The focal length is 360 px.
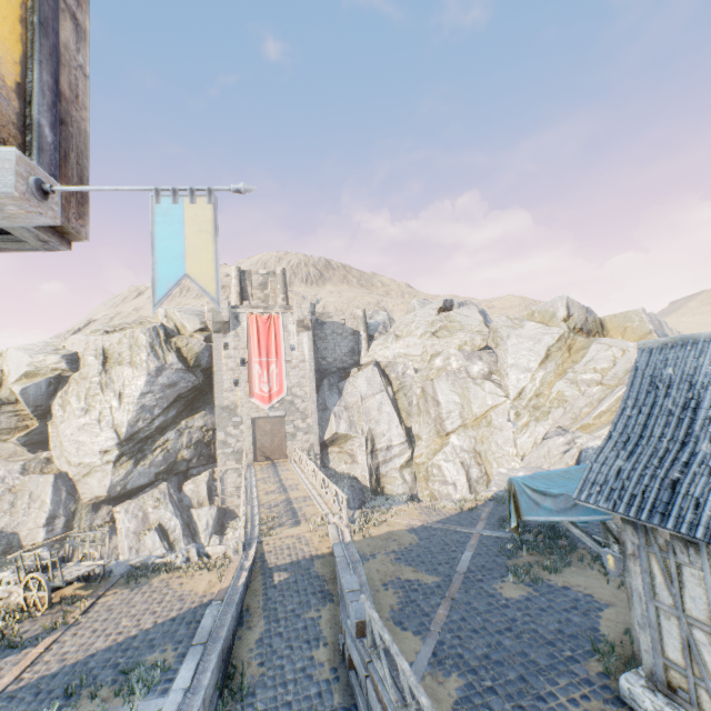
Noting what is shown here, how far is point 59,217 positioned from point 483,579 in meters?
12.7

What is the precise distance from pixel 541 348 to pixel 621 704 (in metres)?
25.6

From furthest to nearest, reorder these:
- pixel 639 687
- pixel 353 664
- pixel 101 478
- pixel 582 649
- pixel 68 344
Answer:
1. pixel 68 344
2. pixel 101 478
3. pixel 353 664
4. pixel 582 649
5. pixel 639 687

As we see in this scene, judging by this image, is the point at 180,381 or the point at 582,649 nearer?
the point at 582,649

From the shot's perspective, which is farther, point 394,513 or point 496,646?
point 394,513

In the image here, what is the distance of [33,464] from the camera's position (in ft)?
94.9

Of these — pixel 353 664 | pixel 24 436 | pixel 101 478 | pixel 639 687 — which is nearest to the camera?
pixel 639 687

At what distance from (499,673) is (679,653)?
3.14 m

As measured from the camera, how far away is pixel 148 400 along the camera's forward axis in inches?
1172

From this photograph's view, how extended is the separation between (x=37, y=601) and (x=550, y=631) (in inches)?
587

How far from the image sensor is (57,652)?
8.76 m

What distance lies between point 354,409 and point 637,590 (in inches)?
1153

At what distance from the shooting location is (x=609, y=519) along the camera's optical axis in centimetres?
725

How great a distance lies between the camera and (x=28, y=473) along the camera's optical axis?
93.1ft

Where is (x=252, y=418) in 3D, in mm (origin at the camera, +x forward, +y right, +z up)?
(32344, -9349, -5711)

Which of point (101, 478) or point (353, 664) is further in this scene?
point (101, 478)

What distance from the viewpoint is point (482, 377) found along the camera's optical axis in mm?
30219

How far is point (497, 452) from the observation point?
2666 centimetres

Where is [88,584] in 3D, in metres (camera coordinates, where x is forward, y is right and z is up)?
(11.97, -9.00, -7.72)

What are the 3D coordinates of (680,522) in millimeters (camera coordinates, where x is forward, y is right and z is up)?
(5336, 4877, -2510)

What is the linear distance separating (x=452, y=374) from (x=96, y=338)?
108ft

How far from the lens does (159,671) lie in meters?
7.64

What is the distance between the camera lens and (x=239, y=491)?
31.2 m
